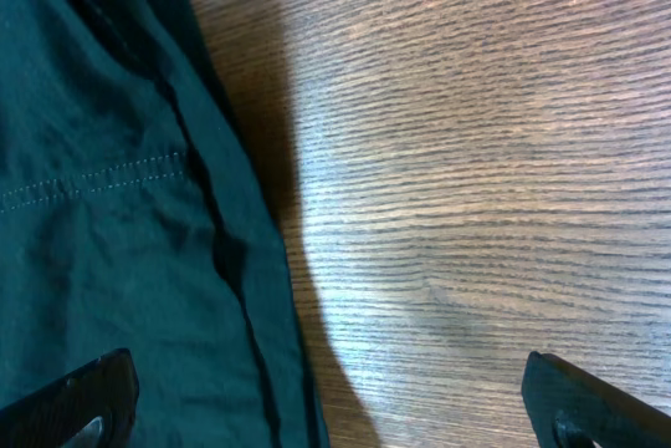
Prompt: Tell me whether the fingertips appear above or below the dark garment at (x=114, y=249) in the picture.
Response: Below

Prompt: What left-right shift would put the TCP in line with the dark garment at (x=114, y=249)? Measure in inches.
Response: Left 3.9in

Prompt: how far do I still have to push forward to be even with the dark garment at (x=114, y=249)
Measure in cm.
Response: 8.4cm

